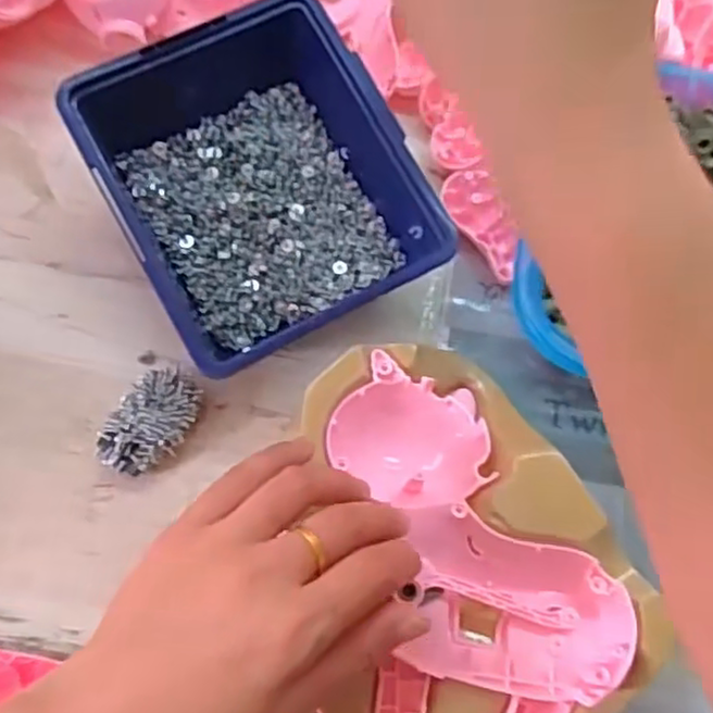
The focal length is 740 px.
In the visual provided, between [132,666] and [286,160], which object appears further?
[286,160]

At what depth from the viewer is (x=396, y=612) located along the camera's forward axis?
0.883 ft

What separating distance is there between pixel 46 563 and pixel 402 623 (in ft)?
0.605

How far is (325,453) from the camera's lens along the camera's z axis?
0.329m

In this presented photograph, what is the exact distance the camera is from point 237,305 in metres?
0.384

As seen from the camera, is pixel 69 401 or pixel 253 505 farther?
pixel 69 401

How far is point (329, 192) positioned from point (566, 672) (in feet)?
0.861

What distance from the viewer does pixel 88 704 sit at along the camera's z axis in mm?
243

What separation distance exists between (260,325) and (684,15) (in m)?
0.289

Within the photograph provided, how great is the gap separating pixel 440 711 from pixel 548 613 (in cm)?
6.2

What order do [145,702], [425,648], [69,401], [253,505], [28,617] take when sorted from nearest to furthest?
1. [145,702]
2. [253,505]
3. [425,648]
4. [28,617]
5. [69,401]

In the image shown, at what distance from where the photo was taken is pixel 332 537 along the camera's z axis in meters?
0.269

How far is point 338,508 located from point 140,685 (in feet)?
0.297

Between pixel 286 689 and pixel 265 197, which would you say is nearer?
pixel 286 689

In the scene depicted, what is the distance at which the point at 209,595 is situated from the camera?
0.249m

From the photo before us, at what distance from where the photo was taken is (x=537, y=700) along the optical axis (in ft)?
1.052

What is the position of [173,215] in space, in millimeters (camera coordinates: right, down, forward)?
(-98, -75, 386)

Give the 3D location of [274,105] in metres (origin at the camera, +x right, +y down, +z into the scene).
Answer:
(-0.046, -0.139, 0.408)

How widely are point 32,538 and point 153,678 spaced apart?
143mm

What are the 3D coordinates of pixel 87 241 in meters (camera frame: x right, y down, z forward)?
(-0.152, -0.064, 0.406)

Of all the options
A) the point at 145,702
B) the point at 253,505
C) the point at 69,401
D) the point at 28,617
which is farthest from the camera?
the point at 69,401

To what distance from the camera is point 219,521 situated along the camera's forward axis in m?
0.265

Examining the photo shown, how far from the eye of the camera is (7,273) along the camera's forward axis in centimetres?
39.4
